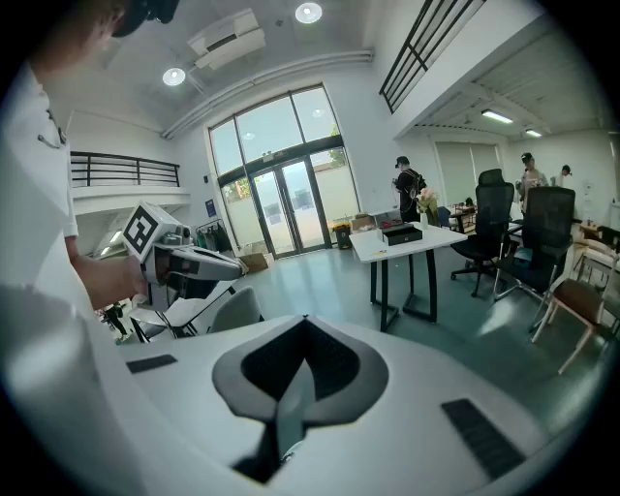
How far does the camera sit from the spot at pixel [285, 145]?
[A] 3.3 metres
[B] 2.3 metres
[A] 3.3 metres
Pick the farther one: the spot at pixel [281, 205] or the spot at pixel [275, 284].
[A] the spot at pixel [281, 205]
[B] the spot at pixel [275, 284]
[A] the spot at pixel [281, 205]
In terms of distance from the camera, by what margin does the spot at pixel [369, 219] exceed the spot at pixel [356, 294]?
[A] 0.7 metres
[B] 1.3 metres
[B] 1.3 metres
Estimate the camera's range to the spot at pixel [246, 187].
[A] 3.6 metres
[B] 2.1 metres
[A] 3.6 metres
